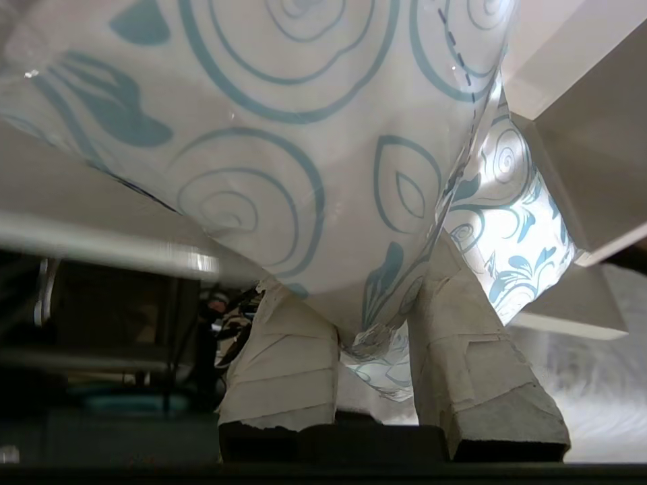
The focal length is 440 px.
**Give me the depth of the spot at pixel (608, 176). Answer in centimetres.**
about 33.6 centimetres

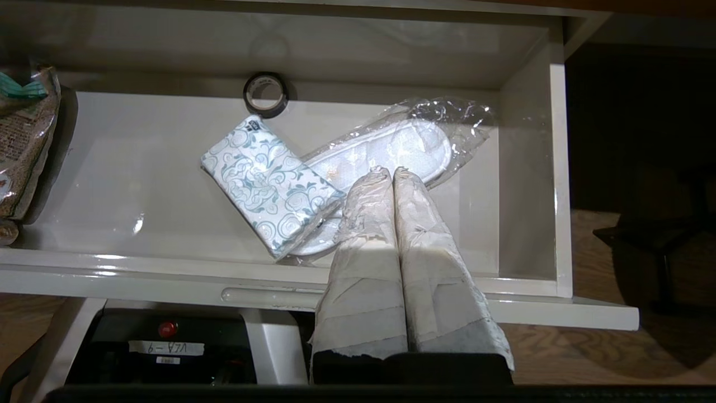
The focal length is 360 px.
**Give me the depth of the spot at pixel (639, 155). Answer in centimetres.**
about 92.3 centimetres

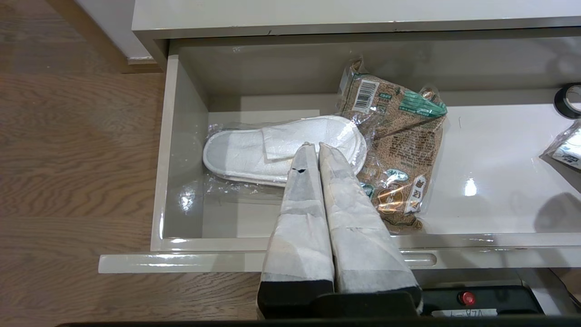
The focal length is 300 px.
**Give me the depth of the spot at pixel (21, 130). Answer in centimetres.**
about 102.2 centimetres

